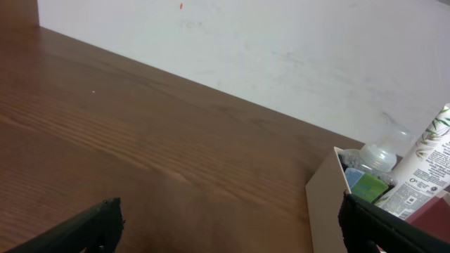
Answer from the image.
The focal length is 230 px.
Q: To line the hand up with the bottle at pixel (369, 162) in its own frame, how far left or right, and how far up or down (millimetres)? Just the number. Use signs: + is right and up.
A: 188, -101
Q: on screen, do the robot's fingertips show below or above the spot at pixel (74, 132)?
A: below
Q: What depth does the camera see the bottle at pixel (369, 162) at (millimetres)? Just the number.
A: 298
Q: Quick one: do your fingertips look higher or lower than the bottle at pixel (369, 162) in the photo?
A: lower
